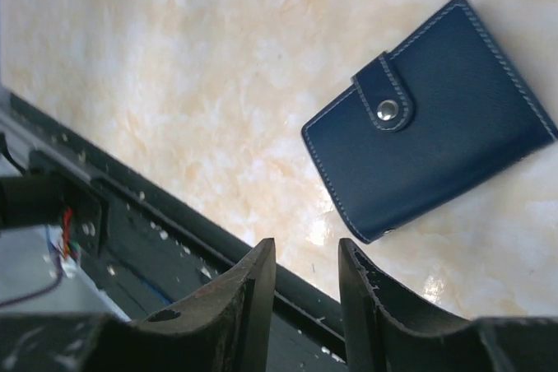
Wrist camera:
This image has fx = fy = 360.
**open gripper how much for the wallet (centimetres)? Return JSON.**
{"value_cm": 10.3}

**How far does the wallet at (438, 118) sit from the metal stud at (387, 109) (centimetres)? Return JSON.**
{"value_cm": 2.4}

